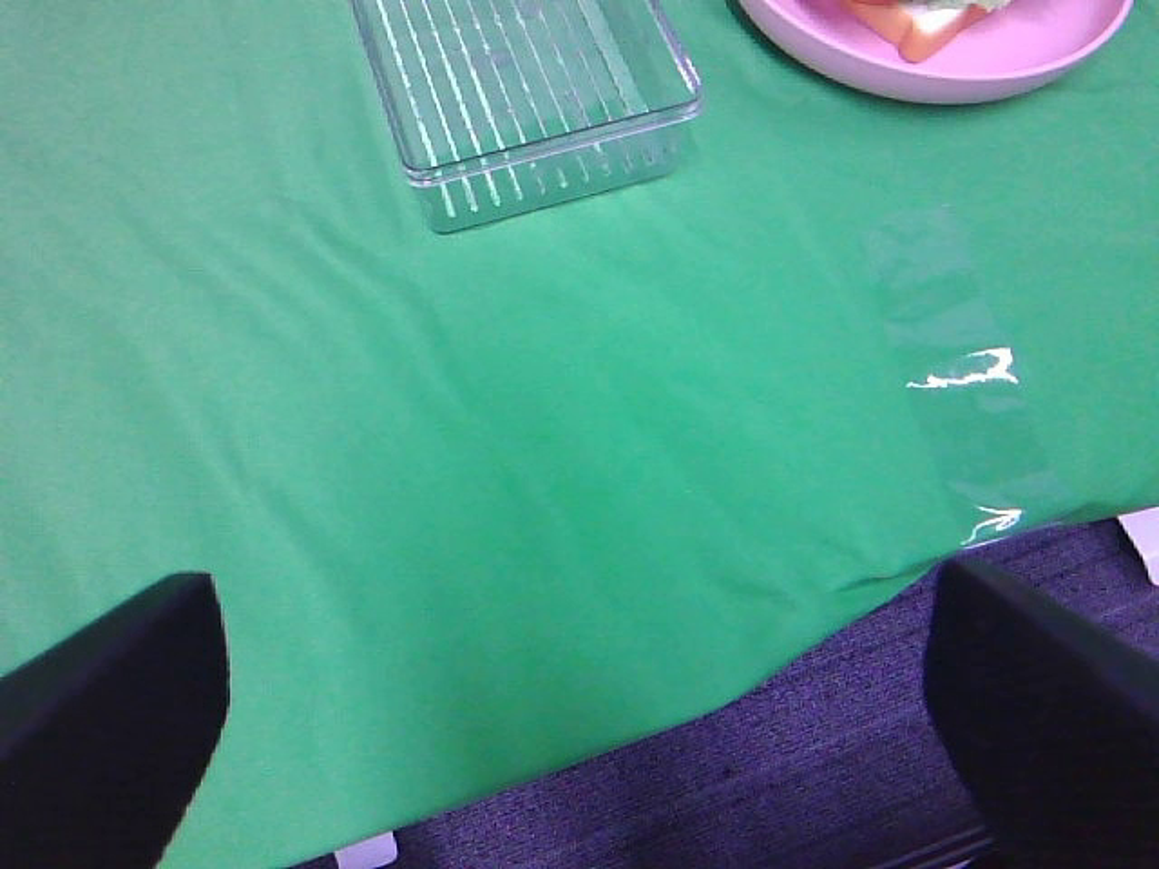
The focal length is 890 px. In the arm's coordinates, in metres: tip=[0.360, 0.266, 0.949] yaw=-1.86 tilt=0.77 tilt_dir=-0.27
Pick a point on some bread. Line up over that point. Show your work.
Bread: at (919, 28)
Where the gripper would land: (570, 726)
Gap right in the picture ≈ 0.168 m
Gap up in the picture ≈ 0.320 m
Picture right, in the arm's axes = (cos(yaw), sin(yaw)) = (cos(-1.86), sin(-1.86)) = (-0.285, -0.958)
Picture up, in the arm's axes = (-sin(yaw), cos(yaw)) = (0.958, -0.285)
Move = gap right · picture right + gap up · picture up = 0.168 · (-0.285, -0.958) + 0.320 · (0.958, -0.285) = (0.259, -0.252) m
New position = tip + move = (0.360, 0.266) + (0.259, -0.252) = (0.619, 0.014) m
Distance to move = √(0.259² + (-0.252)²) = 0.361 m
Lined up before moving (within 0.02 m)? 0.361 ≥ 0.02, so no
